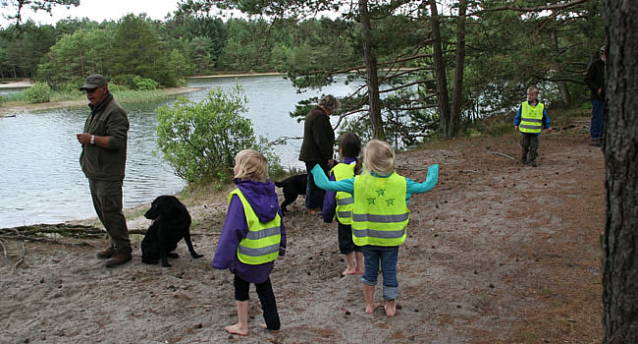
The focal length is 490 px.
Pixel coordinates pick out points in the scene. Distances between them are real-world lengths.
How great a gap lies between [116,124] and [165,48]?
73472 mm

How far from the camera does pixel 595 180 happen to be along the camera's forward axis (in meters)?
8.01

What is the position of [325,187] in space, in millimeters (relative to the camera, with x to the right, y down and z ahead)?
(49, 118, 3803)

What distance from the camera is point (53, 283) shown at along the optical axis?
4949 millimetres

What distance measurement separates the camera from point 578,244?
5430mm

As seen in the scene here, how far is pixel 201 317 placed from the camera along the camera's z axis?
13.8ft

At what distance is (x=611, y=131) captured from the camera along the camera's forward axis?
2307mm

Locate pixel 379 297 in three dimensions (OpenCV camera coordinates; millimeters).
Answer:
(548, 1136, 4469)

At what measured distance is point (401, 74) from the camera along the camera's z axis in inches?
647

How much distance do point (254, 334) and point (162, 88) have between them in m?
60.9

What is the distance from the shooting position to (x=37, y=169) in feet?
64.8

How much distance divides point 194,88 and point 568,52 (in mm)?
48846

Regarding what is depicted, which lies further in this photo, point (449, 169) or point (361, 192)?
point (449, 169)

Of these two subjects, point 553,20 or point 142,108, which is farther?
point 142,108

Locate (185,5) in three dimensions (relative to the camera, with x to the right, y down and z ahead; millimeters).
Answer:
(-3140, -3899, 11539)

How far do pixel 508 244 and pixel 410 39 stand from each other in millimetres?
8286

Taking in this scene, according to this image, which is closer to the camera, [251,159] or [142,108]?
[251,159]

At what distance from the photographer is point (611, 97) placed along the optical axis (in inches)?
89.8

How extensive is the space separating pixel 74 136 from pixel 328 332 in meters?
28.0

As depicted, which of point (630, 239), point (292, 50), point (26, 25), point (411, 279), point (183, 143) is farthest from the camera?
point (292, 50)

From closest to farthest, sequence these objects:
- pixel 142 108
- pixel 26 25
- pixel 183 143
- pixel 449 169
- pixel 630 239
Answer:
pixel 630 239 < pixel 26 25 < pixel 449 169 < pixel 183 143 < pixel 142 108

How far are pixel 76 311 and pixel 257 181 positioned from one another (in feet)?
7.24

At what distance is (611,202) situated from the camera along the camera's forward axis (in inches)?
92.1
